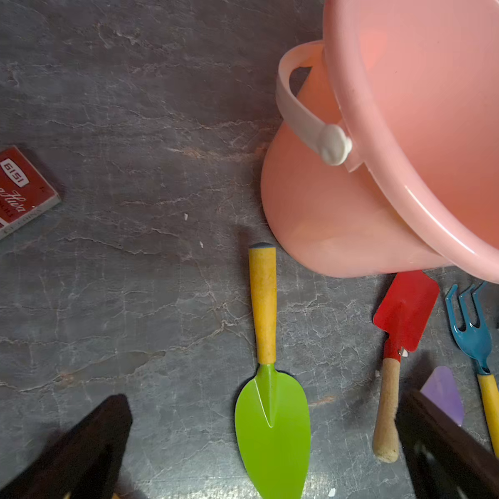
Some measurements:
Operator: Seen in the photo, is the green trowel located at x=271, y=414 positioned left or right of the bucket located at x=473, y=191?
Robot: Left
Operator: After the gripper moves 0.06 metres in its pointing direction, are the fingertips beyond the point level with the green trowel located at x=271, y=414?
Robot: No
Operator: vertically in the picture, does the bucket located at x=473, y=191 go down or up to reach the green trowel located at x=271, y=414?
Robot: Down
